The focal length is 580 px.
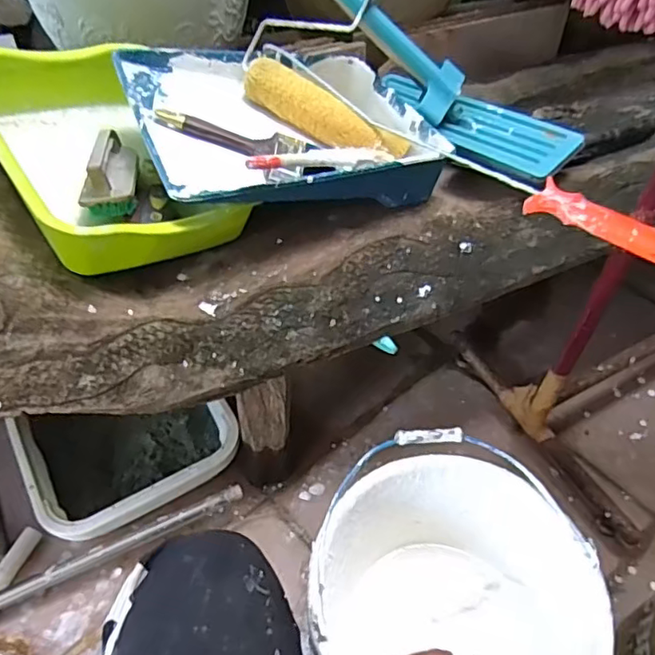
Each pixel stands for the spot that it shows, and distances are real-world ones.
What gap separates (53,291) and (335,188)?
12.51 inches

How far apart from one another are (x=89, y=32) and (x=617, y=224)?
0.73 metres

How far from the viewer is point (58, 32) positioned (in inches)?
32.67

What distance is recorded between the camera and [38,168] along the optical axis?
73.5cm

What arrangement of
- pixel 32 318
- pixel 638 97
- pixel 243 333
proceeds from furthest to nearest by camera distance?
pixel 638 97
pixel 243 333
pixel 32 318

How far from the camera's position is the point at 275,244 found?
27.82 inches

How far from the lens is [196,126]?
65.2 cm

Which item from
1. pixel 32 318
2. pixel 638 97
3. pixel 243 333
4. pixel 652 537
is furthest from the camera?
pixel 638 97

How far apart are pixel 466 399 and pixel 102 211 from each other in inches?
24.74

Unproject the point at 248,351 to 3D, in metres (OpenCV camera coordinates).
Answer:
(-0.088, 0.026, 0.644)

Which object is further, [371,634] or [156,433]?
[156,433]

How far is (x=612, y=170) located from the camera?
803 mm

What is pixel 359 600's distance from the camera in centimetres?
72.9

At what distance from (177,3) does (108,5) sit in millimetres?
90

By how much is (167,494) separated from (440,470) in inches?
14.19

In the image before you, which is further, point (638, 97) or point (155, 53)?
point (638, 97)

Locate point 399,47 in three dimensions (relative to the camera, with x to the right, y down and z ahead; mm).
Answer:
(96, -371, 767)

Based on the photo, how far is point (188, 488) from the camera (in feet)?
2.71

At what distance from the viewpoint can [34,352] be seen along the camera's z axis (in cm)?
56.0

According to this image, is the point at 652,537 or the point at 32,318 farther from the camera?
the point at 652,537

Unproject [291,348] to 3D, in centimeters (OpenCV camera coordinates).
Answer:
(-4.1, 2.4, 66.2)

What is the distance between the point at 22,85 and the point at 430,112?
518 millimetres

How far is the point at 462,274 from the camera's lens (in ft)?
2.37
